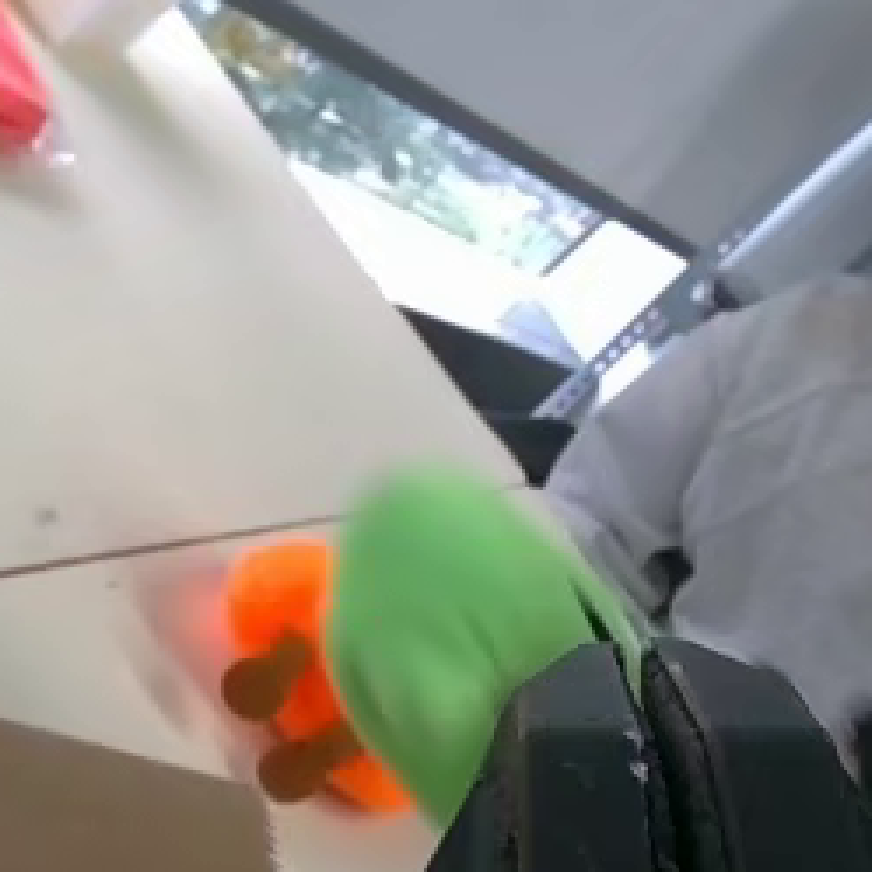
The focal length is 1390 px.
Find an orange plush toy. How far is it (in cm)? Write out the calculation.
Position in the image: (278, 586)
Endpoints: (253, 550), (331, 793)
Span in pixels = √((331 - 253)² + (793 - 550)²) = 255 px
Real span ≈ 7.8 cm
Depth = focal length × real span / span in pixels = 1390 × 7.8 / 255 = 42.5 cm
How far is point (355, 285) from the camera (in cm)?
72.8
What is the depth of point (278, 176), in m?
0.73
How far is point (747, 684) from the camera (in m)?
0.08
